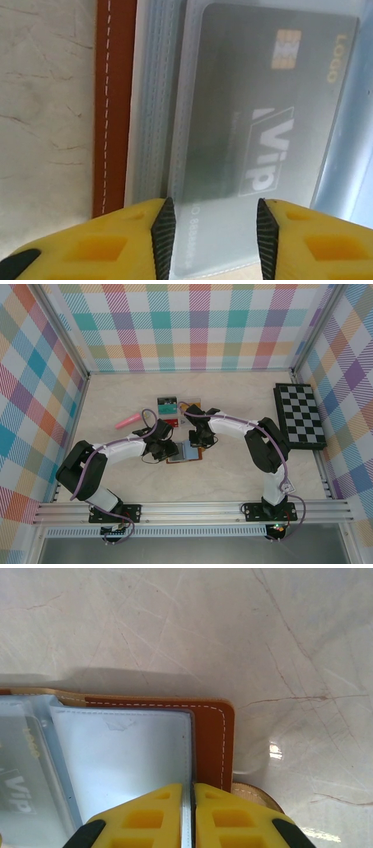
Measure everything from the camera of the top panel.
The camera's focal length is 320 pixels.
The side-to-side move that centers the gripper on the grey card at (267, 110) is 1.6 cm to the right.
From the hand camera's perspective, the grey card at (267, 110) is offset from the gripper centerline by 2.5 cm up.
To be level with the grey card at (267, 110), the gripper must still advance 1.8 cm.
